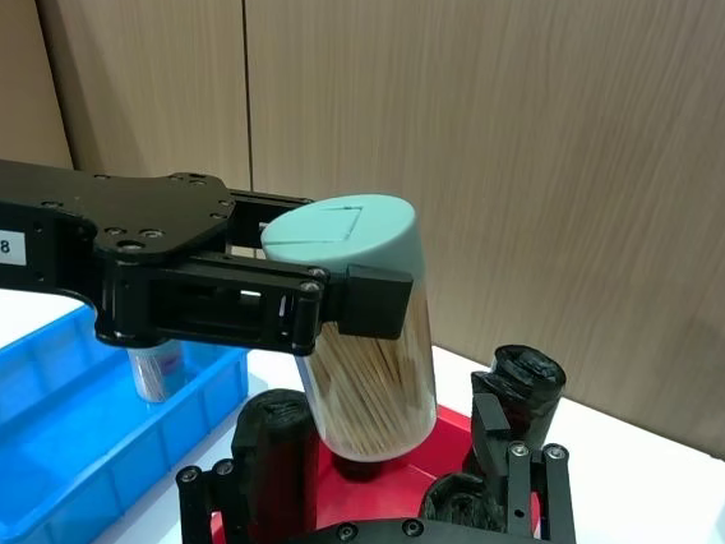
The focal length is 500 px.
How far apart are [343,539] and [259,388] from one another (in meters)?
0.426

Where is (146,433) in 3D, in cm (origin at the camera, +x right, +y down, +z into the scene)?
(-16.3, 12.1, 37.7)

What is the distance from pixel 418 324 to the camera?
160 mm

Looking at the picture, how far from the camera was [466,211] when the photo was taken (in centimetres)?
51.2

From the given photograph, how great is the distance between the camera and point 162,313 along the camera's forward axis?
0.122 meters

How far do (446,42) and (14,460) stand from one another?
1.717 feet

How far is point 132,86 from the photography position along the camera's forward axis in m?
0.691

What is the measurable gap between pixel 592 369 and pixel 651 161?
8.48 inches

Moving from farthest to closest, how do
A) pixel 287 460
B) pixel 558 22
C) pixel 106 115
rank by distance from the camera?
1. pixel 106 115
2. pixel 558 22
3. pixel 287 460

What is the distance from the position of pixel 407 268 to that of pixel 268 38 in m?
0.491

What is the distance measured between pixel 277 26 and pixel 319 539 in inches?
21.34

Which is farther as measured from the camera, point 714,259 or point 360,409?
point 714,259

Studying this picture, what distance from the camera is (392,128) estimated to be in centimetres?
51.7

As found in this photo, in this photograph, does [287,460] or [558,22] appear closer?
[287,460]

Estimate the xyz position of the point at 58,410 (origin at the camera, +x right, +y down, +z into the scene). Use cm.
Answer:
(-28.6, 13.1, 47.0)

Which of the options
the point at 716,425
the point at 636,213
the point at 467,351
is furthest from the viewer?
the point at 467,351

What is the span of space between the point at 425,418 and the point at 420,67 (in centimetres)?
39.0

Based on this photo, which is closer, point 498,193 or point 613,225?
point 613,225

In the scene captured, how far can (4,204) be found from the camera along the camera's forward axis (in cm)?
12.5

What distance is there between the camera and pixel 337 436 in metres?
0.174

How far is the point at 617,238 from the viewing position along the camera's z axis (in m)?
0.446

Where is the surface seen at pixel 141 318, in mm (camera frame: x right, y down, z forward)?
(-52, 11, 118)

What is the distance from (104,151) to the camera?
0.786m
